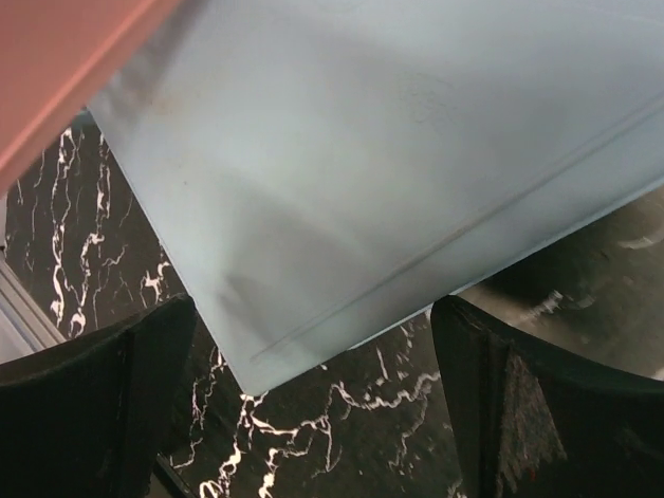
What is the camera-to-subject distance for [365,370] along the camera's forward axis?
9.49 inches

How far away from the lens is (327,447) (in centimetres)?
26.8

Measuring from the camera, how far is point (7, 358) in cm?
54.3

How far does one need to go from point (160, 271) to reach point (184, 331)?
0.692 ft

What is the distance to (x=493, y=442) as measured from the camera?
0.10 meters

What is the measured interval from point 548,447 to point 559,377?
1.2 cm

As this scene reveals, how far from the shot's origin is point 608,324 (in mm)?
171

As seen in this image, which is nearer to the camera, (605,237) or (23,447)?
(23,447)

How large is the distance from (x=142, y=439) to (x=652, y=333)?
0.19 meters

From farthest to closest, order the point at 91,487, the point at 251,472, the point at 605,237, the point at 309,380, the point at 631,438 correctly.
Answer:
the point at 251,472 → the point at 309,380 → the point at 605,237 → the point at 91,487 → the point at 631,438

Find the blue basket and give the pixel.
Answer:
(420, 157)

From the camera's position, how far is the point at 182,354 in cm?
13.3

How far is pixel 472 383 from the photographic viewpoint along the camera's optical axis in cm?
10.9

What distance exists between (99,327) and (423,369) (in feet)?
1.06

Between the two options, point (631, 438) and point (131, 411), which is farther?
point (131, 411)

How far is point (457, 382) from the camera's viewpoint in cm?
12.0

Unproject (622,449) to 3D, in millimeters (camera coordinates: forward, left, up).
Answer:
(57, -40, -28)

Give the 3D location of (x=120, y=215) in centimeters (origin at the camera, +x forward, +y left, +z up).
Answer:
(34.4, 17.5, 2.8)
